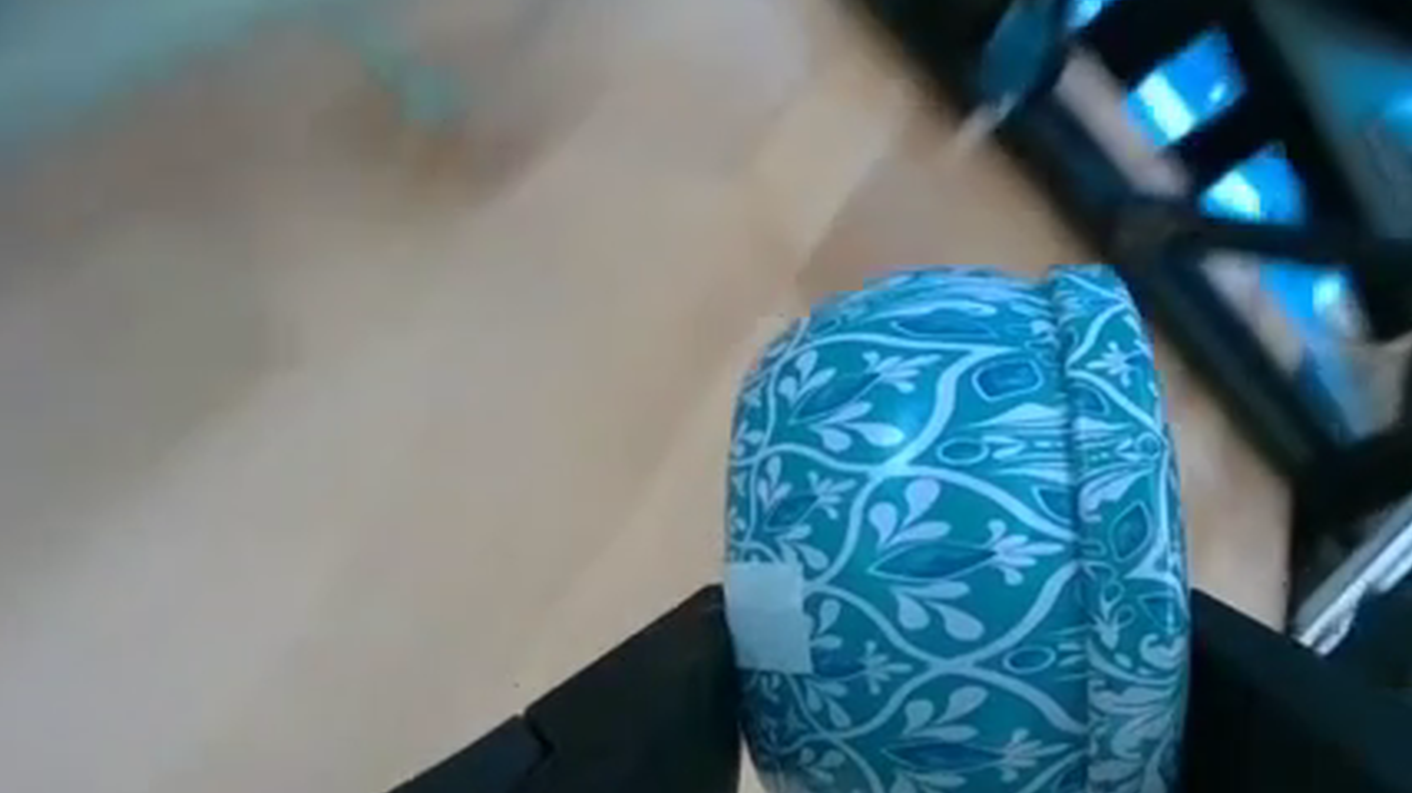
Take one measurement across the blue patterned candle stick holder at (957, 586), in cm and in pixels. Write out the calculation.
Real size: about 3.8 cm
Edge pixels: (725, 578), (1184, 568)
Size in the image = sqrt((1184 - 725)^2 + (578 - 568)^2) = 459 px
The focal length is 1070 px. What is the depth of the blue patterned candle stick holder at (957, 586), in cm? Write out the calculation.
Depth = focal length * real size / size in the image = 1070 * 3.8 / 459 = 8.9 cm
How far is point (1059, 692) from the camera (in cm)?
8.5
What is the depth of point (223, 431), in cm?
24.9
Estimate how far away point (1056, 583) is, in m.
0.085
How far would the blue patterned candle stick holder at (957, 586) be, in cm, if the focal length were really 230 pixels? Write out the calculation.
Depth = focal length * real size / size in the image = 230 * 3.8 / 459 = 1.9 cm
